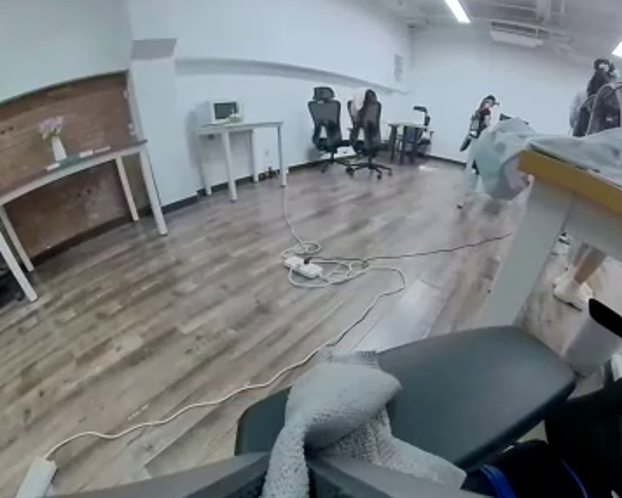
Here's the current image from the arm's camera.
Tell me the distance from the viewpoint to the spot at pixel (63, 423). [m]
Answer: 0.575m.
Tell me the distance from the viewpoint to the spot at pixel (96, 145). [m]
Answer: 1.990m.
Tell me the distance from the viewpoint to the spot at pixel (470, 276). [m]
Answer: 1.447m.
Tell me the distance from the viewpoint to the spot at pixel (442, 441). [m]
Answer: 0.097m.
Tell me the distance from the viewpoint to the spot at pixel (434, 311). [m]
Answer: 1.154m.
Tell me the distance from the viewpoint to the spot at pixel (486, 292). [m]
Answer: 1.308m.
